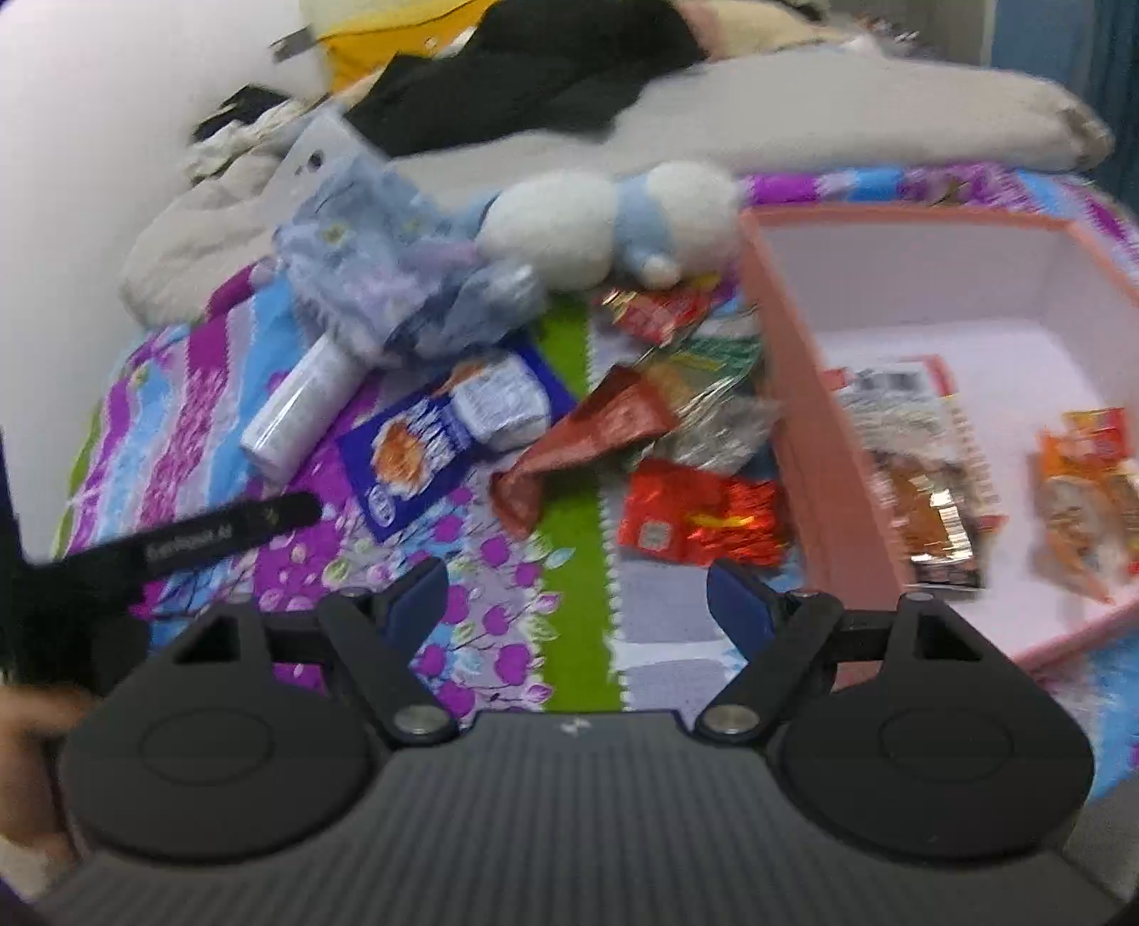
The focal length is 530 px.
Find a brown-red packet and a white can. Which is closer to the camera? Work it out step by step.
Brown-red packet: at (591, 442), depth ~ 32.6 cm
White can: at (300, 407), depth ~ 39.3 cm
Depths: 32.6 < 39.3
Answer: brown-red packet
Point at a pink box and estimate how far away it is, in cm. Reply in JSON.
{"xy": [805, 399], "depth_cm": 25.1}
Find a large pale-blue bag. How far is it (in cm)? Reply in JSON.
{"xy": [385, 278], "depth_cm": 43.1}
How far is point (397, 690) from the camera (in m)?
0.062
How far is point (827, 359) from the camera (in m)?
0.379
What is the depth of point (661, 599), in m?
0.295
